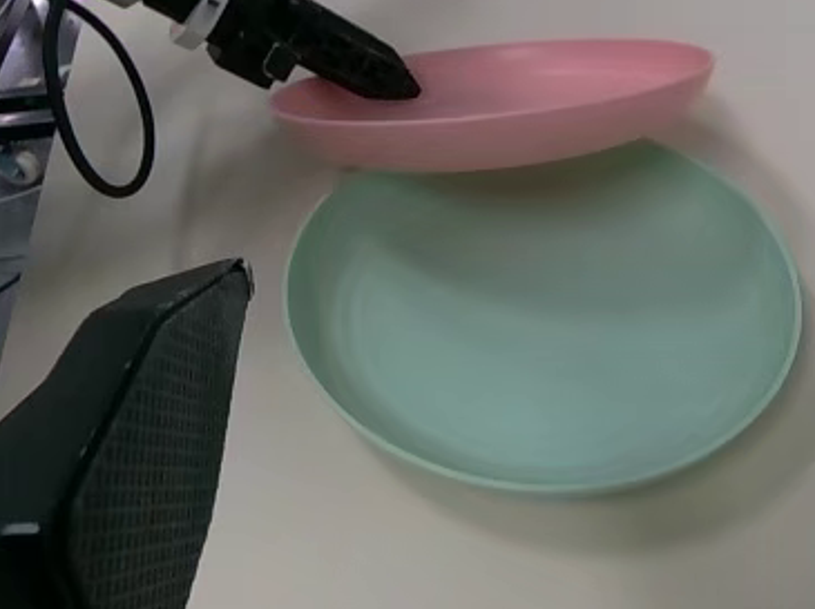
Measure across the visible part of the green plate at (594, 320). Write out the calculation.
True size ≈ 17.7 cm
Edge pixels: (303, 352), (798, 298)
Size in pixels = √((798 - 303)² + (352 - 298)²) = 498 px
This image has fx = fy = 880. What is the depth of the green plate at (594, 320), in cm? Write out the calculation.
Depth = focal length · true size / size in pixels = 880 · 17.7 / 498 = 31.3 cm
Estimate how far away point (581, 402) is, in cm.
29.8
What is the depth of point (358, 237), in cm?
35.7
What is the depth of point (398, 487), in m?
0.28
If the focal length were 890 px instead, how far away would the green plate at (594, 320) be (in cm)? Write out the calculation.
Depth = focal length · true size / size in pixels = 890 · 17.7 / 498 = 31.6 cm
